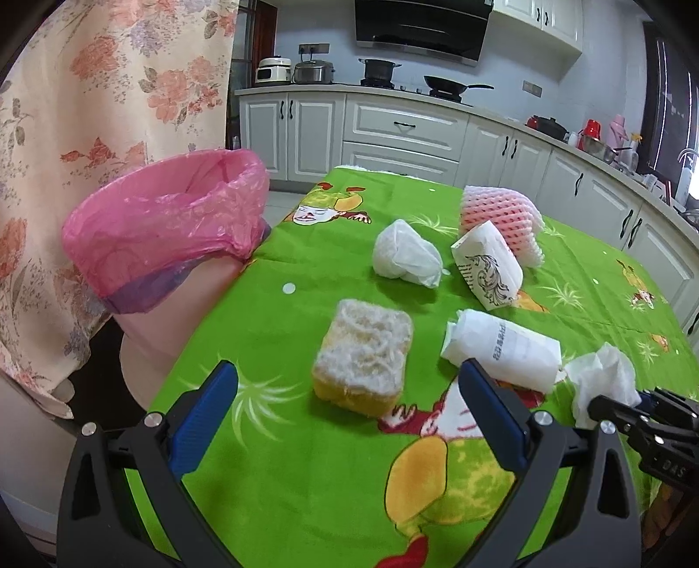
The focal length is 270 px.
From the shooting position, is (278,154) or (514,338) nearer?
(514,338)

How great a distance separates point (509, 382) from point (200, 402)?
0.596 ft

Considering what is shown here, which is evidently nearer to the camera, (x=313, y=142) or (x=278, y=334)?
(x=278, y=334)

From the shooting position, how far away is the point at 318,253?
25.6 cm

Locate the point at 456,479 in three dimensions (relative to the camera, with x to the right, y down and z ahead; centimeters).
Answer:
(6.1, 10.8, 11.4)

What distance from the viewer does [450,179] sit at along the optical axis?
1520 mm

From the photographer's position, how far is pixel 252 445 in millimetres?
126

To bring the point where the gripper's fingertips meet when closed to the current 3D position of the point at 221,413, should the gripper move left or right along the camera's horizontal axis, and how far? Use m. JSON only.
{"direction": "left", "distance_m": 0.052}

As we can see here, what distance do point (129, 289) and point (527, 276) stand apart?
38.5 cm

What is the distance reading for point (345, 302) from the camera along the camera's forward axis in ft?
0.548

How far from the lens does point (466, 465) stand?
0.396 ft

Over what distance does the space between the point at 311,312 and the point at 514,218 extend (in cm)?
21.3

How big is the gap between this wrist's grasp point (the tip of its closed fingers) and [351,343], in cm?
1.7

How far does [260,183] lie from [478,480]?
0.291 m

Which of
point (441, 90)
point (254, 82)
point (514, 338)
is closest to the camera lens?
point (514, 338)

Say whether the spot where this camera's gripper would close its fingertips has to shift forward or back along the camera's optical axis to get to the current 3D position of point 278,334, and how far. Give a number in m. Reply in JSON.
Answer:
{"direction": "forward", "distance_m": 0.054}

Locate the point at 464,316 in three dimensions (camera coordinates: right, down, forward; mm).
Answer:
(78, 19, 167)

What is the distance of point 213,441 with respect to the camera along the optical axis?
0.403 ft

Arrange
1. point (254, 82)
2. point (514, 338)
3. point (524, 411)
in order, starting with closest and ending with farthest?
point (524, 411), point (514, 338), point (254, 82)

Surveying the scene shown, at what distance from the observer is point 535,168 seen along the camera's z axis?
50.38 inches

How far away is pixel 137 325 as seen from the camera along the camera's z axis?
194mm

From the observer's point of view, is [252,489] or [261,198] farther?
[261,198]

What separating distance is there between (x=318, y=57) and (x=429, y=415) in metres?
2.383

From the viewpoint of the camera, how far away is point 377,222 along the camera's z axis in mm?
312

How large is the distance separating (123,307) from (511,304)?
1.158 feet

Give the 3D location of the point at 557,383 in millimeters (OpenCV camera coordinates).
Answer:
(168, 77, 157)

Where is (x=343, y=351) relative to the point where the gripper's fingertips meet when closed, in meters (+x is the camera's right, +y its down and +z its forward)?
(-0.002, 0.000, 0.011)
